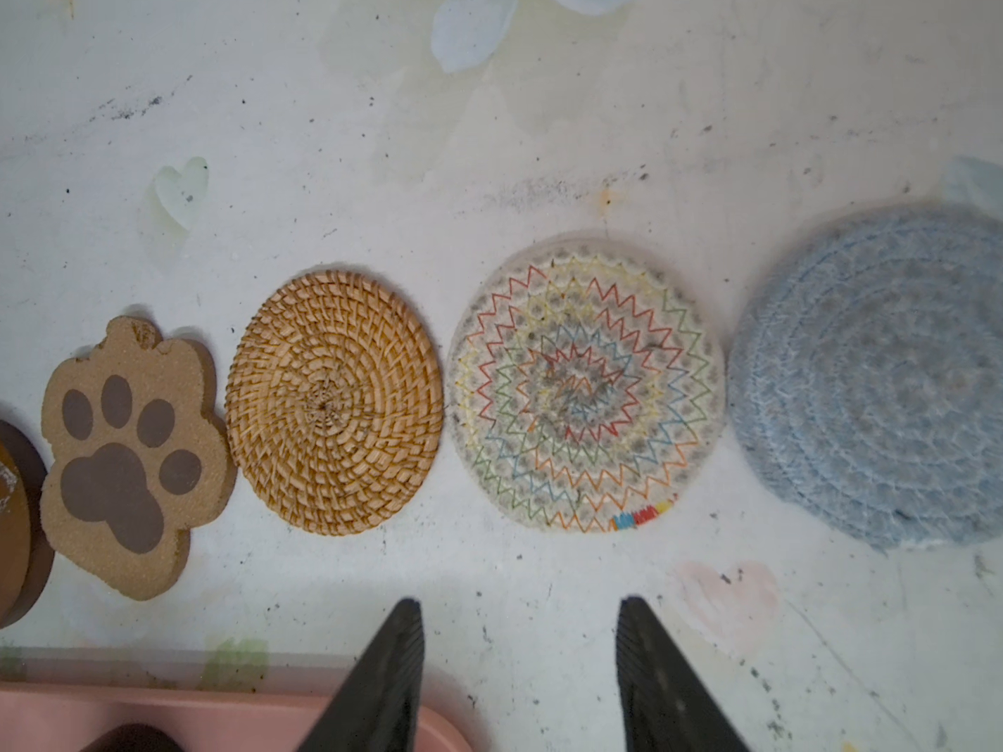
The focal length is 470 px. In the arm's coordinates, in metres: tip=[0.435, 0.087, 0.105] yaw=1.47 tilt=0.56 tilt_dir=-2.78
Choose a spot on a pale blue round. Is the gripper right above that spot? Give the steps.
Pale blue round: pixel (924, 378)
Going straight down, the gripper lands at: (576, 502)
Error right in the image ≈ 0.113 m
Error up in the image ≈ 0.045 m
Image right, in the arm's axes = (cos(yaw), sin(yaw)) = (cos(1.47), sin(1.47)) = (0.101, 0.995)
Image up, in the arm's axes = (-sin(yaw), cos(yaw)) = (-0.995, 0.101)
Move = error right × image right + error up × image up = 0.113 × (0.101, 0.995) + 0.045 × (-0.995, 0.101) = (-0.033, 0.117) m
Goal = tip + move = (0.435, 0.087) + (-0.033, 0.117) = (0.402, 0.204) m
Distance to move = √((-0.033)² + 0.117²) = 0.122 m
Lined up (within 0.02 m)? 0.122 ≥ 0.02, so no
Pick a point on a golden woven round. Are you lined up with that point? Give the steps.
Golden woven round: pixel (333, 380)
Going straight down, the gripper lands at: (576, 502)
Error right in the image ≈ -0.107 m
Error up in the image ≈ 0.041 m
Image right, in the arm's axes = (cos(yaw), sin(yaw)) = (cos(1.47), sin(1.47)) = (0.101, 0.995)
Image up, in the arm's axes = (-sin(yaw), cos(yaw)) = (-0.995, 0.101)
Move = error right × image right + error up × image up = -0.107 × (0.101, 0.995) + 0.041 × (-0.995, 0.101) = (-0.052, -0.102) m
Goal = tip + move = (0.435, 0.087) + (-0.052, -0.102) = (0.383, -0.015) m
Distance to move = √((-0.052)² + (-0.102)²) = 0.114 m
Lined up (within 0.02 m)? 0.114 ≥ 0.02, so no
